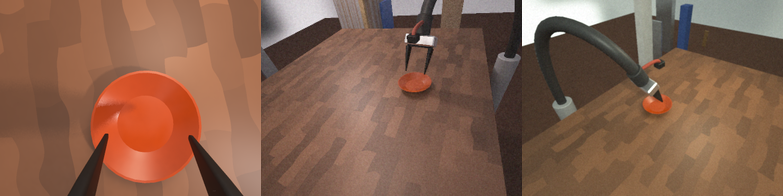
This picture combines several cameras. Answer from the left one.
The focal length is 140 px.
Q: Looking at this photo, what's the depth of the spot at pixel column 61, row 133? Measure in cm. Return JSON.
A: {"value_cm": 20.8}
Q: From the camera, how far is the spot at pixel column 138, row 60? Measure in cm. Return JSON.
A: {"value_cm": 20.9}
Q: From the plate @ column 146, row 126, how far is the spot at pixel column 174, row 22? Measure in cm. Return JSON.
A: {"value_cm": 16.0}
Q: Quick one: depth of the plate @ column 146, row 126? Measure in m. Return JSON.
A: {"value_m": 0.198}
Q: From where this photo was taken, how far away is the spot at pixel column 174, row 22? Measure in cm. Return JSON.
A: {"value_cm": 21.0}
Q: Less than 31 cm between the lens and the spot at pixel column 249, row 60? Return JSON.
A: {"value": true}
